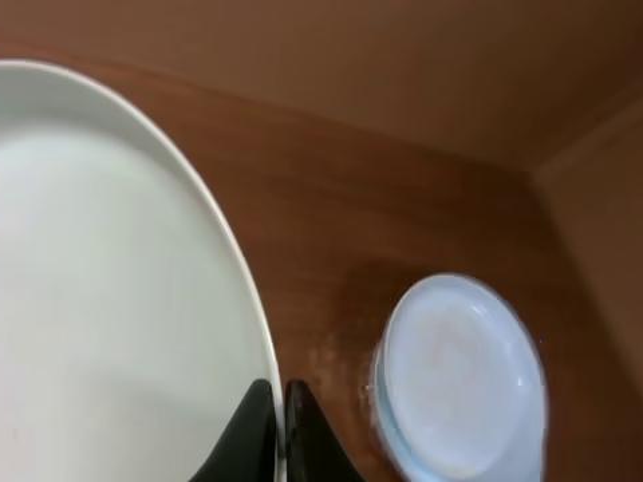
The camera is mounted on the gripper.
The distance from the camera to pixel column 580, row 67 is 0.554 m.
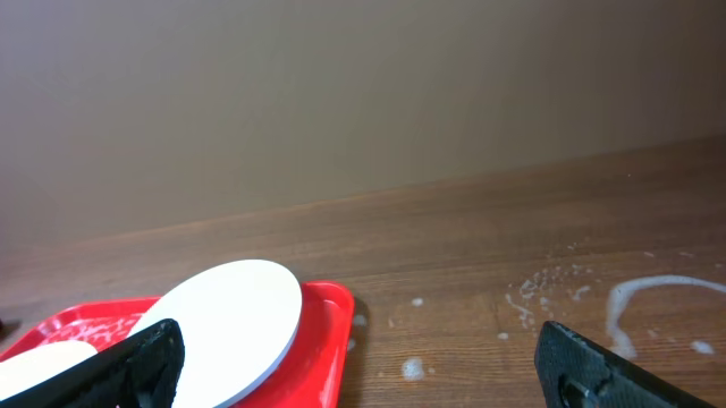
The distance from the camera to pixel column 303, row 137 is 0.603 m.
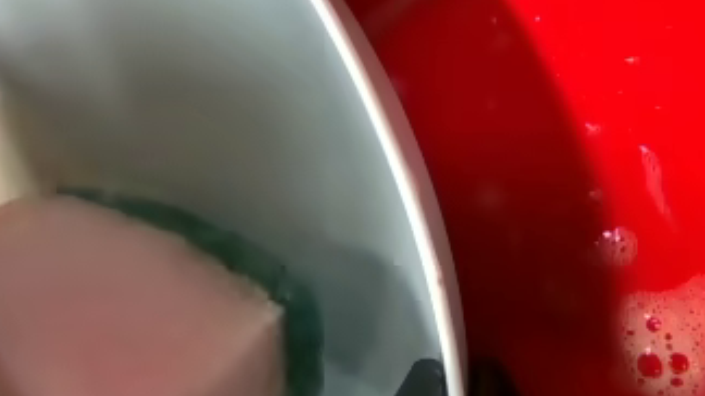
The distance from the camera to pixel column 573, row 323 is 0.087 m.
